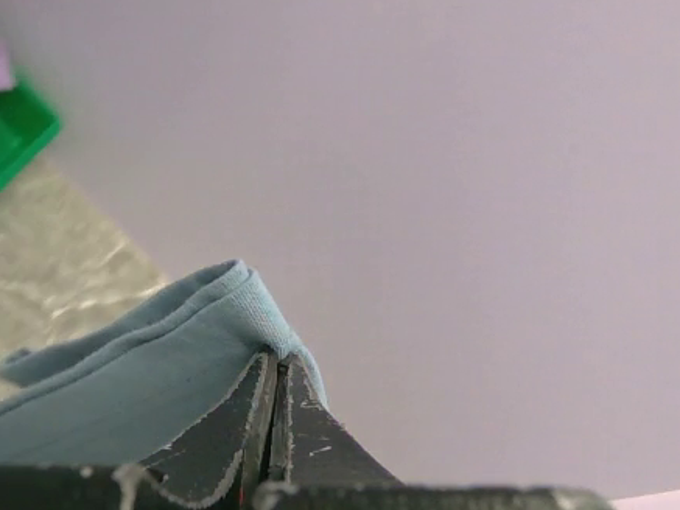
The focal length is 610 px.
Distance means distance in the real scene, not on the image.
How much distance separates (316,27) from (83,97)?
27.0 centimetres

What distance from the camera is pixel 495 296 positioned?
731 millimetres

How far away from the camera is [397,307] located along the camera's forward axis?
768 millimetres

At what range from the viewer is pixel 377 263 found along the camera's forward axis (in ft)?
2.391

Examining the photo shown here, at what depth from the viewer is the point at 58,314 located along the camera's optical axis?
2.059ft

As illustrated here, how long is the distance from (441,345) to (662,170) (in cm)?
33.3

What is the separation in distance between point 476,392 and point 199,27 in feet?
1.914

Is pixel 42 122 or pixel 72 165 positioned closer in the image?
pixel 42 122

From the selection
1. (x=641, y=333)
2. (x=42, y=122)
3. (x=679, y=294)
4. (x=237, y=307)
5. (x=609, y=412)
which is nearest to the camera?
(x=237, y=307)

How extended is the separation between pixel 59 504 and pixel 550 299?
738mm

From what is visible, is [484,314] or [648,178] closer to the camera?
[648,178]

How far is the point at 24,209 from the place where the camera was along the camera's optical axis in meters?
0.643

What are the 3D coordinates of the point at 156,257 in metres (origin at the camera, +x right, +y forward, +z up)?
(-0.238, 0.779, -0.003)

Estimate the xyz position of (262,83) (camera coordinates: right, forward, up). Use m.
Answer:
(-0.077, 0.609, 0.169)

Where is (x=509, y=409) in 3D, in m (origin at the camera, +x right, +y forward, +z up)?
(0.238, 0.857, -0.218)

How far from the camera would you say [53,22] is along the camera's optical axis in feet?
1.975

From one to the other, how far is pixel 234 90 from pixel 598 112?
34.6cm

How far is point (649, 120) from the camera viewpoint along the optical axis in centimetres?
57.0

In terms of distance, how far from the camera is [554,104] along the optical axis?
57.6 cm

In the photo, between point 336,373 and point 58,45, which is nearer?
point 58,45

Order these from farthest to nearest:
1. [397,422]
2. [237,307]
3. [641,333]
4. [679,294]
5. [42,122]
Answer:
[397,422], [641,333], [679,294], [42,122], [237,307]

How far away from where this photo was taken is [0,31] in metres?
0.616

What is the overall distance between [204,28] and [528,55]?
29.8 cm
